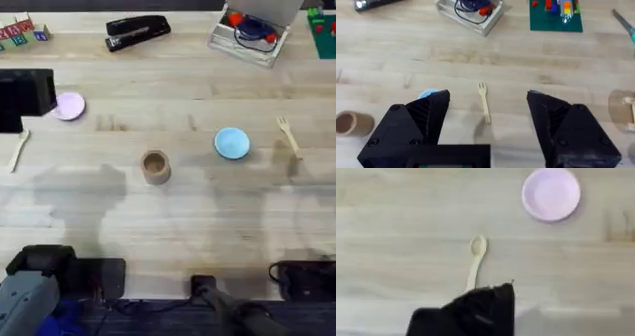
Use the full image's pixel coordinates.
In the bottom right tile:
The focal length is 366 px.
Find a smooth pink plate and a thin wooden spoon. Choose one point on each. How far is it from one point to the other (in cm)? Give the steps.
Smooth pink plate: pixel (550, 192), depth ≈ 49.7 cm
Thin wooden spoon: pixel (476, 257), depth ≈ 49.8 cm
Offset in the image plane ≈ 13.4 cm
Depth offset = 49.8 − 49.7 = 0.1 cm
Total distance = √(offset in the image plane² + depth offset²) = √(13.4² + 0.1²) = 13.4 cm
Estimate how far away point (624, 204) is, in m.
0.491
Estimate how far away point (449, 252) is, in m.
0.505
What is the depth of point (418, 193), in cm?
52.8
